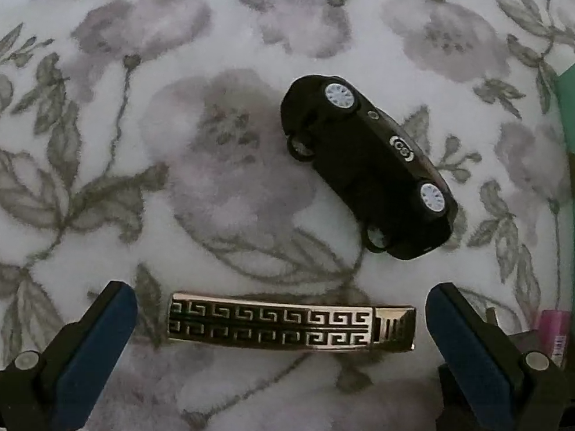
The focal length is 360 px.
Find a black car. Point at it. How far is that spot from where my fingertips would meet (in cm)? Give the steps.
Where the fingertips would meet: at (278, 278), depth ≈ 13.1 cm
Black car: at (404, 207), depth ≈ 10.7 cm
Ahead = object depth - fingertip depth = 10.7 - 13.1 = -2.4 cm
Right of the fingertips ≈ 3.9 cm
Down from the fingertips ≈ -2.8 cm
Distance = √(ahead² + right² + down²) = √((-2.4)² + 3.9² + (-2.8)²) = 5.4 cm
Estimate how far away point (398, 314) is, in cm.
10.5
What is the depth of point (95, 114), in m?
0.133
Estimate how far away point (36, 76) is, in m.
0.136
